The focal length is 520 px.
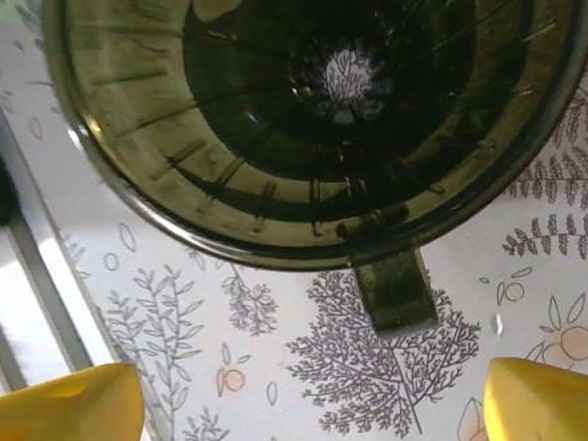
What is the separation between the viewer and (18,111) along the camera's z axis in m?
0.201

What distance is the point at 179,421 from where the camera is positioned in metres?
0.194

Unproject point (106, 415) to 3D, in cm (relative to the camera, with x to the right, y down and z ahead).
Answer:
(-2.9, 2.9, 8.1)

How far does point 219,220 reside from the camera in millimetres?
105

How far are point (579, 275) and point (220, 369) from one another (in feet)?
0.408

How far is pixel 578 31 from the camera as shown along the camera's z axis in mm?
83

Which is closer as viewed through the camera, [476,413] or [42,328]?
[476,413]

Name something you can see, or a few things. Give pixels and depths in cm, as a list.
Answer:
- dark green dripper (323, 55): 16.7 cm

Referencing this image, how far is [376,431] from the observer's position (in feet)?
0.587

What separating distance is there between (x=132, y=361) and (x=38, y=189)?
0.246 feet

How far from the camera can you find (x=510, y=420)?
8.5 cm

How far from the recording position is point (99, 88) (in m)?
0.110

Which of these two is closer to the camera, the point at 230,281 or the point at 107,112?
the point at 107,112

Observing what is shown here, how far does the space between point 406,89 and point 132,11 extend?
3.32 inches

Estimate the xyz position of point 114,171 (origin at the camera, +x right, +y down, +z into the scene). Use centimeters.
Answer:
(-3.6, -1.0, 10.3)

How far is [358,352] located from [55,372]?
0.383 feet

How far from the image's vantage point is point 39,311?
204 millimetres

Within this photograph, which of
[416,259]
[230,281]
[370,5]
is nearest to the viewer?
[416,259]
